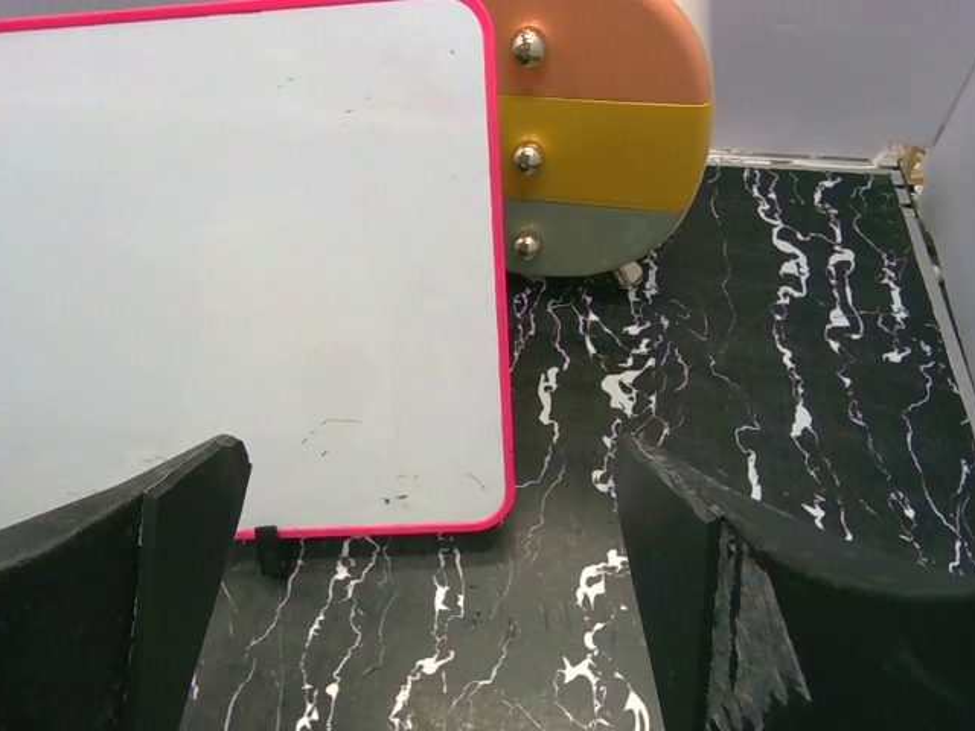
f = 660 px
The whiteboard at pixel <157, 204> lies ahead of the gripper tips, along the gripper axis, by 22 cm.
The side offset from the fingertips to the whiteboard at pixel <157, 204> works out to 15 cm left.
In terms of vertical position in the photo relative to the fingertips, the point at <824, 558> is further down.
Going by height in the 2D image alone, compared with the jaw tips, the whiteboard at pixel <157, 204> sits higher.
